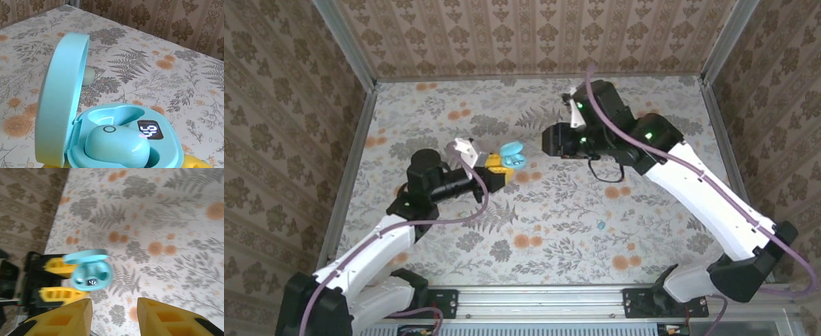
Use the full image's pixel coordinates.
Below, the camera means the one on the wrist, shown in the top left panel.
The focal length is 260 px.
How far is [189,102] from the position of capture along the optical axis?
1.684ft

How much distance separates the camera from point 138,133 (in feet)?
0.27

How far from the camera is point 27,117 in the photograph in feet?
1.38

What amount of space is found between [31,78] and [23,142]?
0.16 metres

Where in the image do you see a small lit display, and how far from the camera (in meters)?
[150,131], 0.095 meters

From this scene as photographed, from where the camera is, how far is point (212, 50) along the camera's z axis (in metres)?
0.74

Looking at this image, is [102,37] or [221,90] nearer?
[221,90]

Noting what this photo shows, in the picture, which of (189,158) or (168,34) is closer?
(189,158)

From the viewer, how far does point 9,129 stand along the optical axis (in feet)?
1.30

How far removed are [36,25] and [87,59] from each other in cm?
20.3

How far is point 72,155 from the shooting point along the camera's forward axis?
0.08 metres

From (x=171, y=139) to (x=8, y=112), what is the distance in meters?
0.39

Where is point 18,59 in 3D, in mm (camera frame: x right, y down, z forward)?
(-200, -53, 550)

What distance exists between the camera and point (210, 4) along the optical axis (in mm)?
682

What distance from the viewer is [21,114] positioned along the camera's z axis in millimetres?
425

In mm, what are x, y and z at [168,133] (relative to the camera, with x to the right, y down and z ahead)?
(21, 18, 95)

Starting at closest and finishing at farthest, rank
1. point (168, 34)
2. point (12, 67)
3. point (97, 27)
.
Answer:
point (12, 67), point (97, 27), point (168, 34)

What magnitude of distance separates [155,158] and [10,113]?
386 mm
